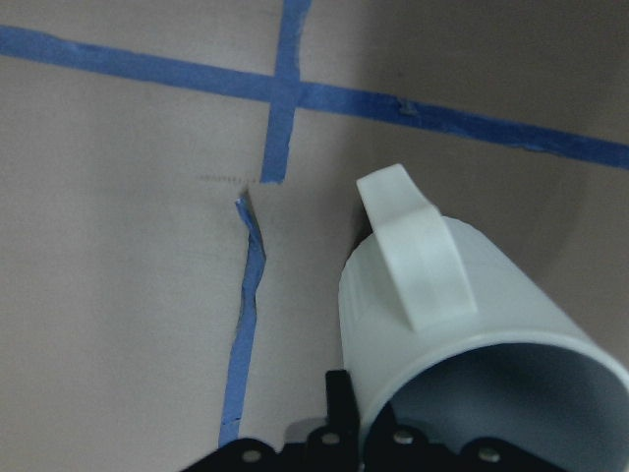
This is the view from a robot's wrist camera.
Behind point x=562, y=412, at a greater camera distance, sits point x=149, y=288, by 5 cm.
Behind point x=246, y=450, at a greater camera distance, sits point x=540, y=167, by 9 cm.
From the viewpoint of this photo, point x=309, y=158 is 19 cm away.
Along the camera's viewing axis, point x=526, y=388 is 17 cm out.
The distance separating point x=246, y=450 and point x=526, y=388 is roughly 12 cm.
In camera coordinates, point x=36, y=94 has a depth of 18 cm.
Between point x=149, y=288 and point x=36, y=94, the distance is 9 cm.
